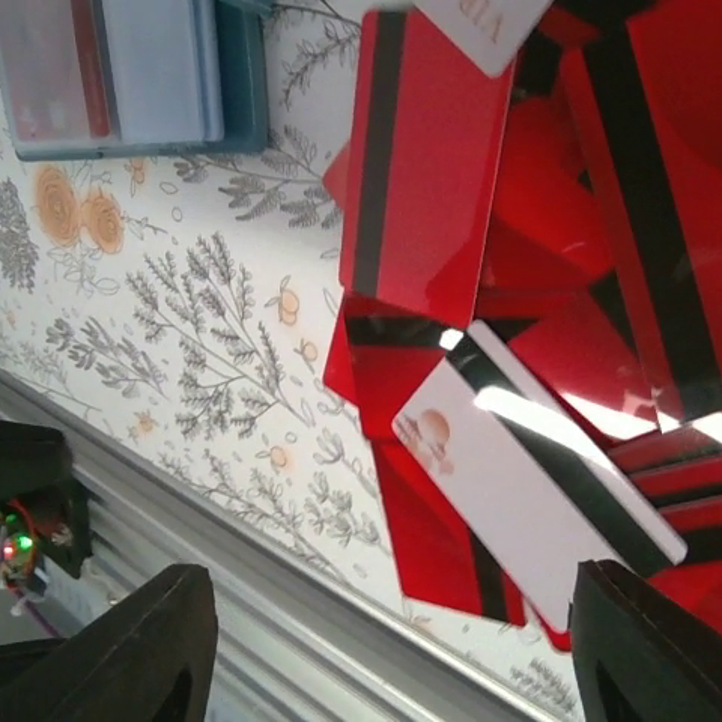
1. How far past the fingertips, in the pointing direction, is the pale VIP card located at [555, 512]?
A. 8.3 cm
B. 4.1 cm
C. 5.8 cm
A
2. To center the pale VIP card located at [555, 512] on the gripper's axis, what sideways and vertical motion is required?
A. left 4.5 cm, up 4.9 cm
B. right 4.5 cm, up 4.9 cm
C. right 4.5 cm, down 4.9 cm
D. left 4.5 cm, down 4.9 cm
C
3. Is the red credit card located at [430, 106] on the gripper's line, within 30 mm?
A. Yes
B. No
B
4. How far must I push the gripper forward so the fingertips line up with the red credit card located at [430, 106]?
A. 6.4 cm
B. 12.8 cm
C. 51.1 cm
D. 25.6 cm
B
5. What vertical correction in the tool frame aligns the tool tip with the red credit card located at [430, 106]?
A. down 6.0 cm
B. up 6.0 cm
B
